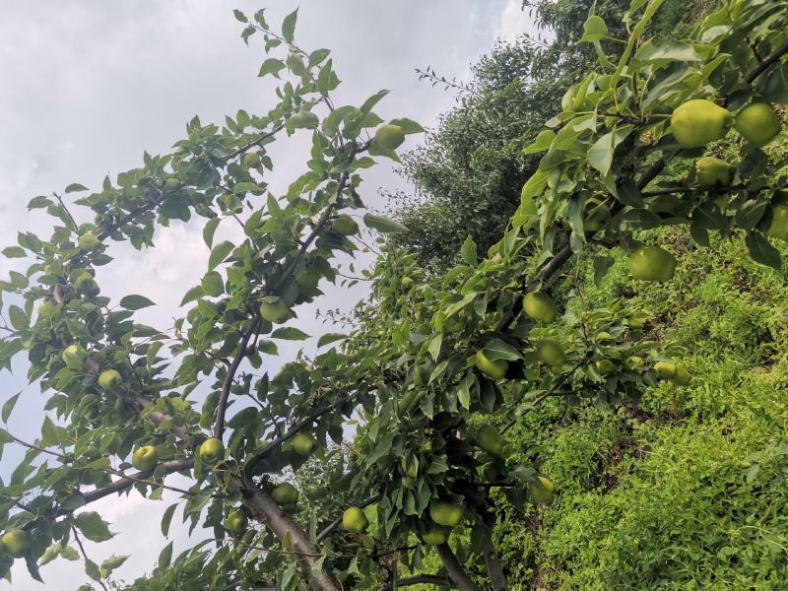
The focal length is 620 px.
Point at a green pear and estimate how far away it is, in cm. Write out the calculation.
Pixel: (699, 123)
Opposite edges: (671, 128), (732, 117)
Apparent size = √((732 − 671)² + (128 − 117)²) = 62 px
True size ≈ 7.3 cm
Depth = focal length × true size ÷ apparent size = 620 × 7.3 ÷ 62 = 73.0 cm
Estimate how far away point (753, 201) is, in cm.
90.7
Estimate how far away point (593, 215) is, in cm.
91.3
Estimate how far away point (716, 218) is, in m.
0.917
